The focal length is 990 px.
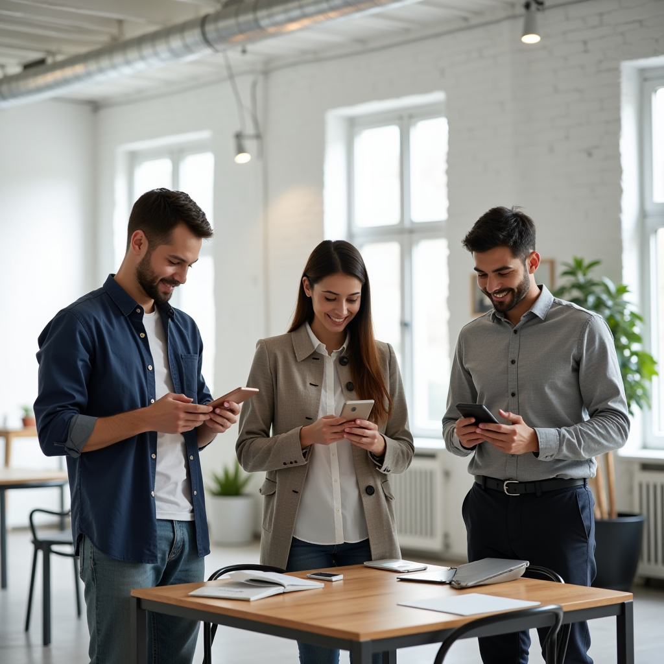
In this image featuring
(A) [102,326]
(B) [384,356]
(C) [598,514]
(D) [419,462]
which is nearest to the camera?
(A) [102,326]

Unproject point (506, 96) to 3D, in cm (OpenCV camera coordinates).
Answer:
(122, -165, 697)

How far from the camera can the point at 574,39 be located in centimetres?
667

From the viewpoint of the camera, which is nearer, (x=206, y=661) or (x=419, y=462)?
(x=206, y=661)

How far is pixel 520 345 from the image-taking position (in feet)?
11.0

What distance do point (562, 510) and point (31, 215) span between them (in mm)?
7600

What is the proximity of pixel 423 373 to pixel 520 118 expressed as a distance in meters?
2.18

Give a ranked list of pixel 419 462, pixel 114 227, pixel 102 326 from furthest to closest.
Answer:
pixel 114 227, pixel 419 462, pixel 102 326

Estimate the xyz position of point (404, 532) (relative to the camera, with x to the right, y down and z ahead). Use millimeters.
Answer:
(561, 1544, 7621)

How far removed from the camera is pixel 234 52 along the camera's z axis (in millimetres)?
8242

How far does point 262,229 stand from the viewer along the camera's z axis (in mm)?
8602

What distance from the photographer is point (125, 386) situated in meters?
2.76

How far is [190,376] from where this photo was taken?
2.99m

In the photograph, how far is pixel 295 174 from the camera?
837 cm

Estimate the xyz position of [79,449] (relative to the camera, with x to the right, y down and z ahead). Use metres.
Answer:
(-0.67, 0.31, 2.62)

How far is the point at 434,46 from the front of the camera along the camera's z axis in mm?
7391

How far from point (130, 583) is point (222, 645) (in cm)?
283

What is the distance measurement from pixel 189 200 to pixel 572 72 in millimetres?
4524

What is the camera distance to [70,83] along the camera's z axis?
7.86m

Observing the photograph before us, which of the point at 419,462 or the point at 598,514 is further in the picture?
the point at 419,462

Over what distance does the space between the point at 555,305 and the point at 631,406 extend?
10.5ft

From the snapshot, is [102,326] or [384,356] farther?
[384,356]

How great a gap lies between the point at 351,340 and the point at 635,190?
4015 mm
